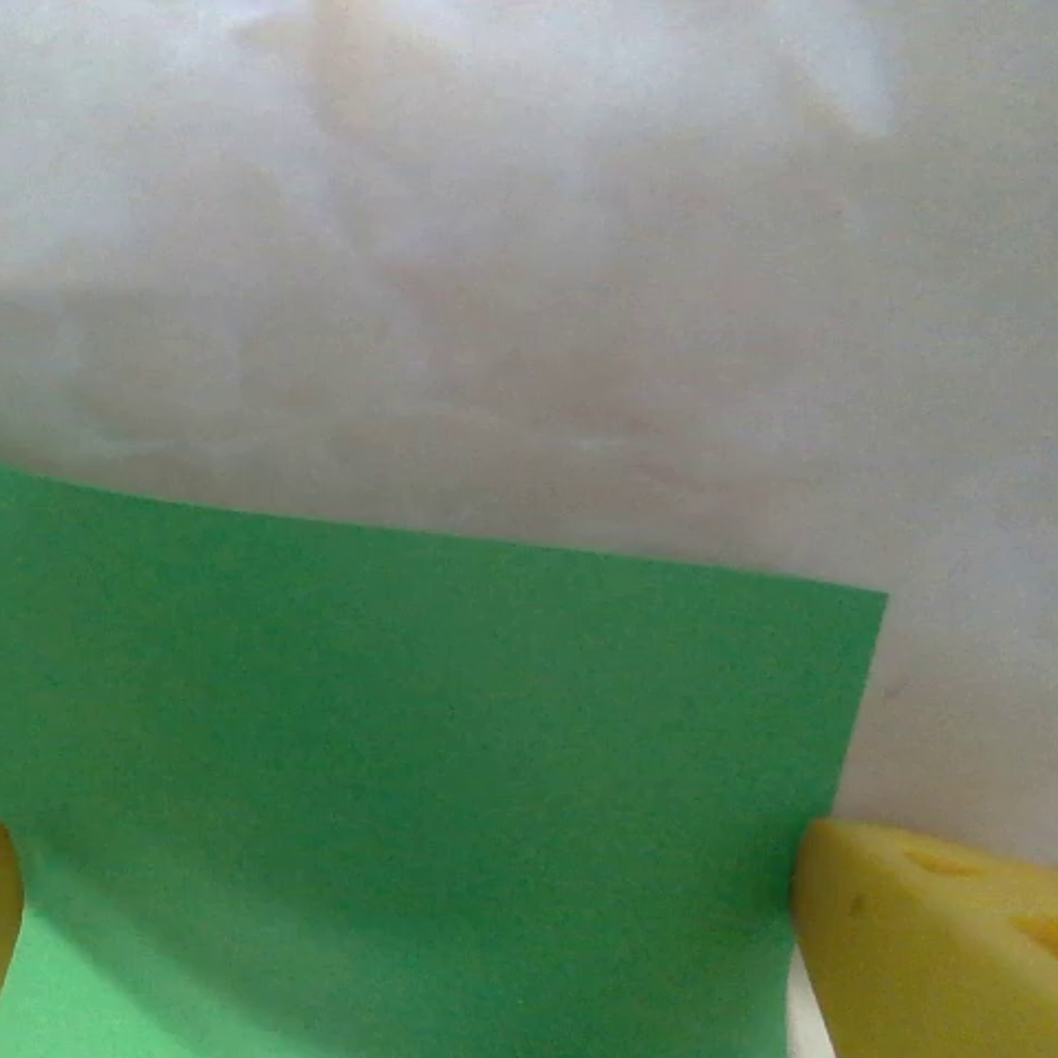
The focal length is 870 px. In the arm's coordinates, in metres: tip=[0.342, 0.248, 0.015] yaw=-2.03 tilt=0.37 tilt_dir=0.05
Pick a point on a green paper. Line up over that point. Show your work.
Green paper: pixel (344, 792)
Spot straight below the gripper: (416, 839)
Error right in the picture ~ -0.008 m
Error up in the picture ~ 0.005 m
Picture right, in the arm's axes = (cos(yaw), sin(yaw)) = (cos(-2.03), sin(-2.03)) = (-0.443, -0.896)
Picture up, in the arm's axes = (-sin(yaw), cos(yaw)) = (0.896, -0.443)
Move = error right * picture right + error up * picture up = -0.008 * (-0.443, -0.896) + 0.005 * (0.896, -0.443) = (0.008, 0.005) m
Goal = tip + move = (0.342, 0.248) + (0.008, 0.005) = (0.350, 0.253) m
Distance to move = sqrt(0.008**2 + 0.005**2) = 0.009 m
Lined up before the move (within 0.02 m)? 0.009 < 0.02, so yes
